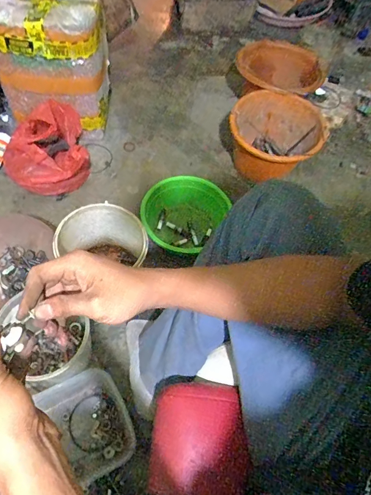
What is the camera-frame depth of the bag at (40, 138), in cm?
97.2
